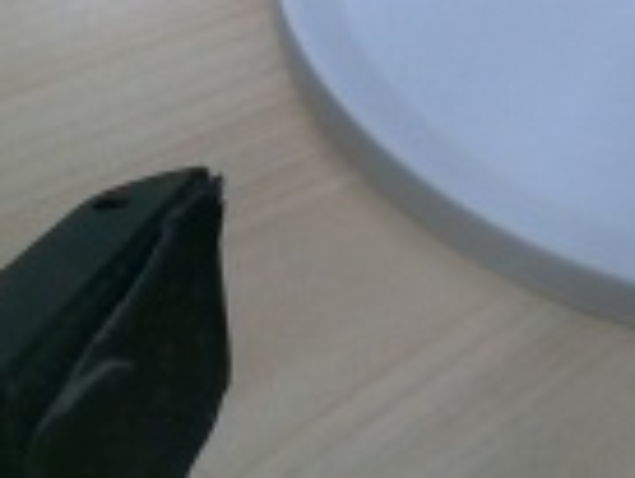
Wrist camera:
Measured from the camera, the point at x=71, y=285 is three inches away.
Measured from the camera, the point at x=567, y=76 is eight inches away.
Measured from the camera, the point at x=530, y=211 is seven inches away.
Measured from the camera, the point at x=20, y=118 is eight inches away.
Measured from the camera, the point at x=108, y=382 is three inches away.
